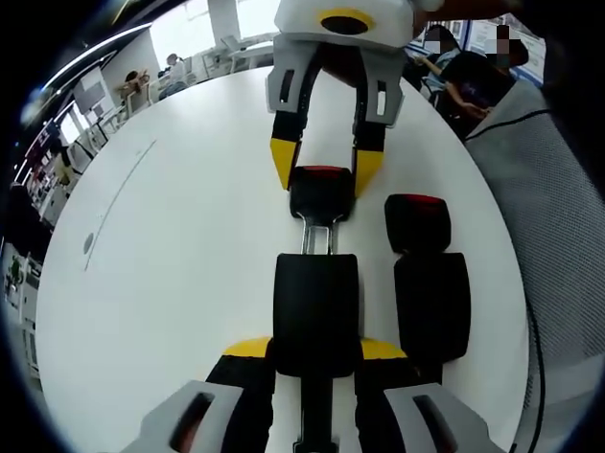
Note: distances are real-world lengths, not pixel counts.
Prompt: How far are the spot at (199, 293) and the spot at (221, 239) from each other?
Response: About 52 millimetres

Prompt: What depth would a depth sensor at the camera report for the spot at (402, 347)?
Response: About 100 millimetres

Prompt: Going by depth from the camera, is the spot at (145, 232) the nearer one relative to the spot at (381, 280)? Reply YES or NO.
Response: NO

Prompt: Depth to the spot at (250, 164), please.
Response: About 223 millimetres

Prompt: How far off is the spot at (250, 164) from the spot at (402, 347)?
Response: About 228 millimetres

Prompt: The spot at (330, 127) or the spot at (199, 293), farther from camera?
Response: The spot at (330, 127)

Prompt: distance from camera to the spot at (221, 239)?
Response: About 174 millimetres

